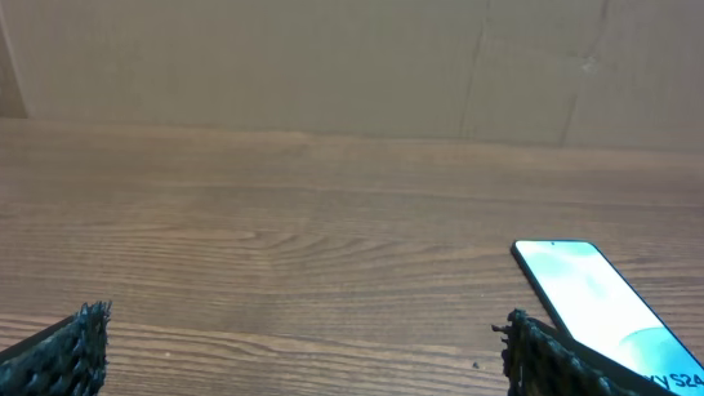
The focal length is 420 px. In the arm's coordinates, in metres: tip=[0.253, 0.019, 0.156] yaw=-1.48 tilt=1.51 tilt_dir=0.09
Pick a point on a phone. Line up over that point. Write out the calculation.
Phone: pixel (595, 296)
Going straight down, the gripper lands: below the picture
Error right in the picture ≈ 0.230 m
Error up in the picture ≈ 0.177 m
Picture right, in the arm's axes = (cos(yaw), sin(yaw)) = (cos(-1.48), sin(-1.48)) = (0.091, -0.996)
Picture up, in the arm's axes = (-sin(yaw), cos(yaw)) = (0.996, 0.091)
Move = error right × picture right + error up × picture up = 0.230 × (0.091, -0.996) + 0.177 × (0.996, 0.091) = (0.197, -0.213) m
Target = tip + move = (0.253, 0.019) + (0.197, -0.213) = (0.450, -0.194) m
Length of the move = √(0.197² + (-0.213)²) = 0.290 m
Lined up to begin with (within 0.02 m)? 0.290 ≥ 0.02, so no
